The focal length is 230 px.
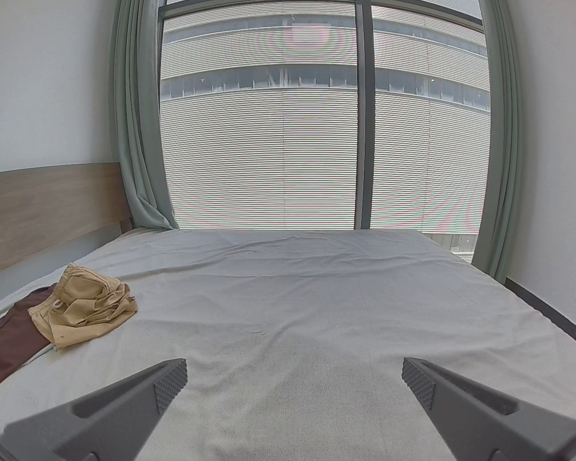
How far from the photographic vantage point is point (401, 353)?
41.1 cm

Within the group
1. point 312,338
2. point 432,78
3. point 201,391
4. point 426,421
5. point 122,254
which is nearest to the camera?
point 426,421

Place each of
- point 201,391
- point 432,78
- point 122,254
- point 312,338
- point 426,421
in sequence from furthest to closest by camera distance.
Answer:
1. point 432,78
2. point 122,254
3. point 312,338
4. point 201,391
5. point 426,421

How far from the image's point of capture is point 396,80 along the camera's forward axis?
125.3 cm

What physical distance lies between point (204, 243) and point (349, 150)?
3.536ft

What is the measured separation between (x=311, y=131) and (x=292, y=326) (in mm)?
1274

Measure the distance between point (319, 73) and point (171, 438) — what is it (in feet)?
5.843

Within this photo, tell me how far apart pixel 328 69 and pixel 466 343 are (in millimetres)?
1623

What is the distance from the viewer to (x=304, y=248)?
1.094 metres

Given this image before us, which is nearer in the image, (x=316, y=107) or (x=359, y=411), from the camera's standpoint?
(x=359, y=411)

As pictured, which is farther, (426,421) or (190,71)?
(190,71)

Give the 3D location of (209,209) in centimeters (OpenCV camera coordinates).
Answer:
(-53.2, -14.4, 154.5)

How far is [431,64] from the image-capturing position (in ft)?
3.958

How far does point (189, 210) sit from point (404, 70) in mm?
1707

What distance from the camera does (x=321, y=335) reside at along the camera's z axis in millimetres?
493

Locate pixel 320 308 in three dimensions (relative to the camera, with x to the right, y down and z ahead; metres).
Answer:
(0.087, 0.209, 0.605)

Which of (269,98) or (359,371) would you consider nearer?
(359,371)

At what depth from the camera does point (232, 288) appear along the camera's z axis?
724 millimetres

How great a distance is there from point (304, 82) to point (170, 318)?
59.29 inches

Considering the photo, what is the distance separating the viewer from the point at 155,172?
54.15 inches

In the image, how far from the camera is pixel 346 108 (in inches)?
55.78

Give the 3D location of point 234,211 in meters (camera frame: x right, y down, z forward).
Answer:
(-0.361, -0.129, 1.554)

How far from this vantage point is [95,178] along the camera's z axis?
115.3cm
